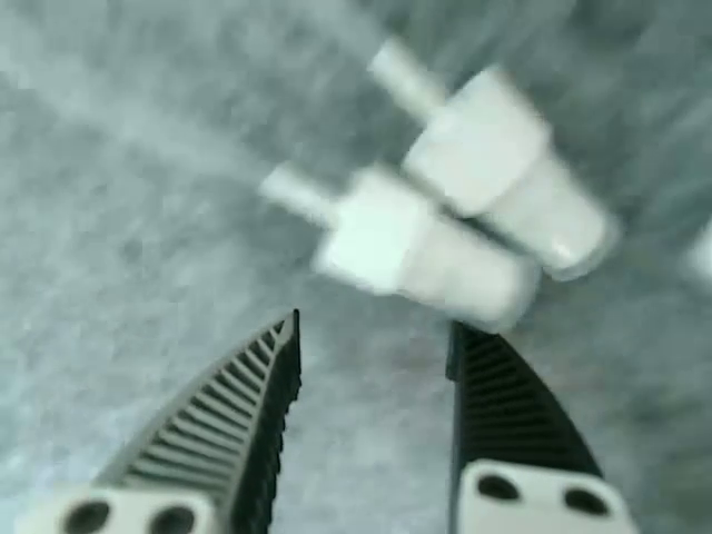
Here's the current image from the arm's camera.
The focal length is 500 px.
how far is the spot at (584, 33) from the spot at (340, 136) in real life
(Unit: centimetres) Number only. 5.3
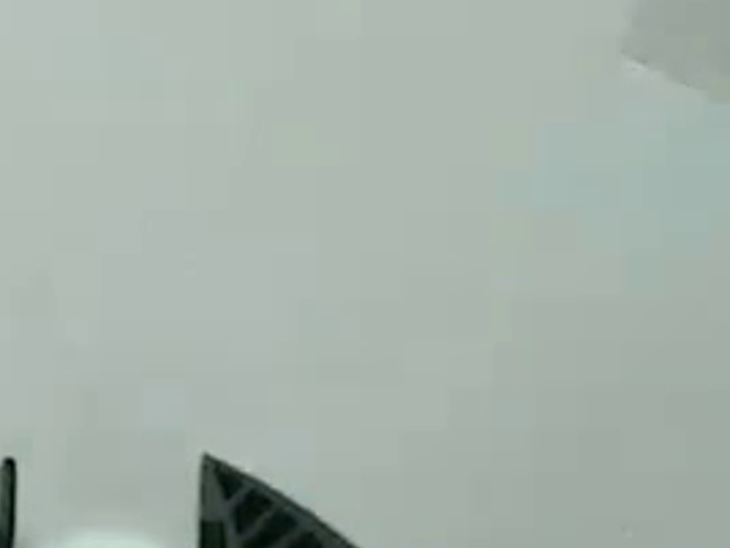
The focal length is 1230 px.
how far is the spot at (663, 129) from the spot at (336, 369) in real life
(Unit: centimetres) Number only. 15.9
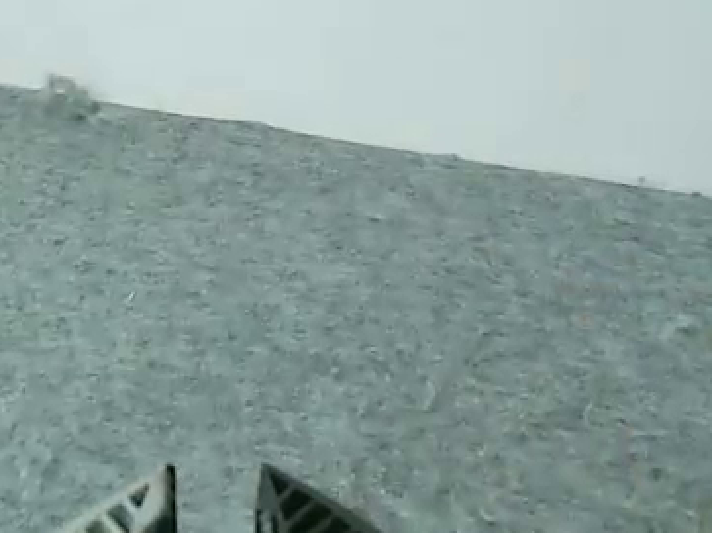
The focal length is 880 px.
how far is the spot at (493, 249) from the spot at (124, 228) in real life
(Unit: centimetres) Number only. 17.4
